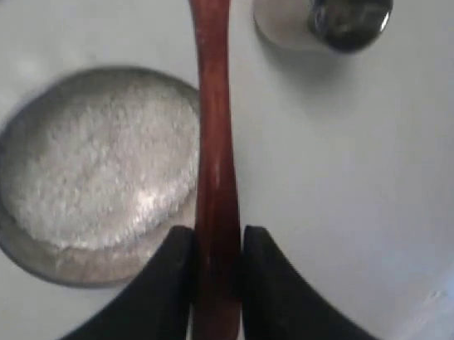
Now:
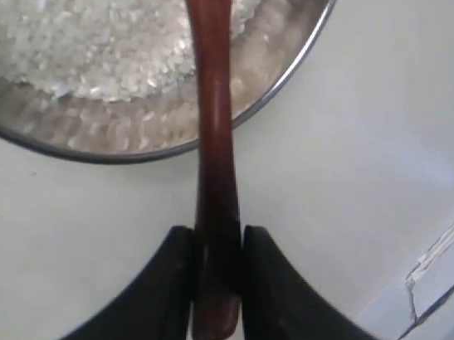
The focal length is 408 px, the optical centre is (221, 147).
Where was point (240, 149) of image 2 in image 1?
hidden
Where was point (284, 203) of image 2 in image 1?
hidden
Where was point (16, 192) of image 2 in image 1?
[28, 299]
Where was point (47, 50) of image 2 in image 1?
[61, 226]
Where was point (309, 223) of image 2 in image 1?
hidden
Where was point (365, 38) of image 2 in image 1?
[281, 198]
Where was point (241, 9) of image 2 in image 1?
[175, 197]
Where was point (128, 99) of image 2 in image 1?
[103, 249]
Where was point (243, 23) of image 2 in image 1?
[177, 204]
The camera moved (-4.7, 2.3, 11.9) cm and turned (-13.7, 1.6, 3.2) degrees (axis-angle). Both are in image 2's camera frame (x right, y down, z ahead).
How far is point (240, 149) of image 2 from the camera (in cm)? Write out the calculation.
Match in image 1: hidden, so can't triangulate
Depth by eye ≈ 25.3 cm
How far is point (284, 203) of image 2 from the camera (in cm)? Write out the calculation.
Match in image 1: hidden, so can't triangulate
Depth by eye ≈ 30.3 cm
